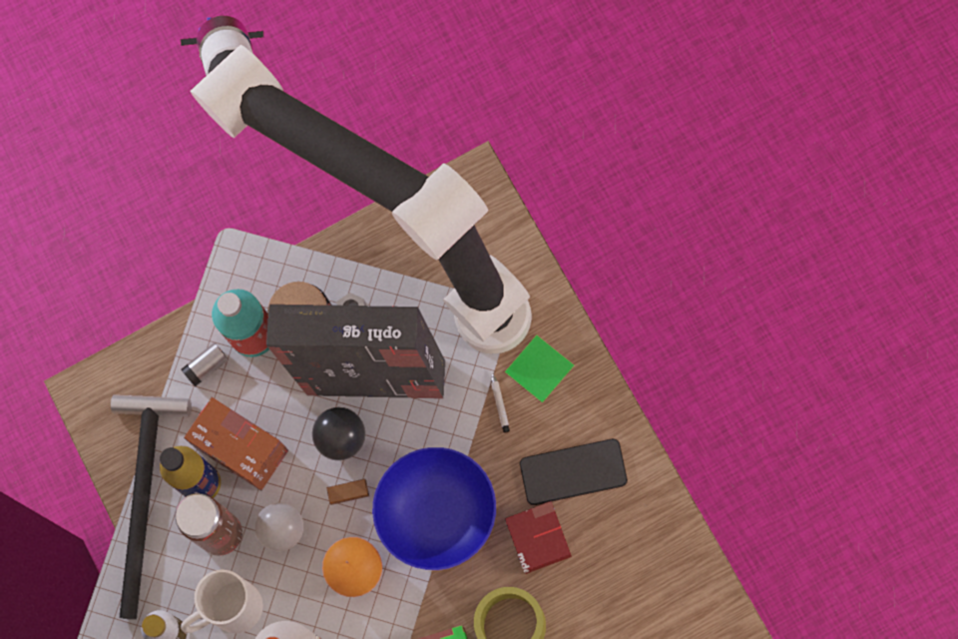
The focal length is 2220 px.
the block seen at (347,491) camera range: 3.08 m
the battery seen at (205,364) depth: 3.13 m
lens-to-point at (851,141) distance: 4.04 m
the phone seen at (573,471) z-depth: 3.06 m
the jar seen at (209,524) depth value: 2.95 m
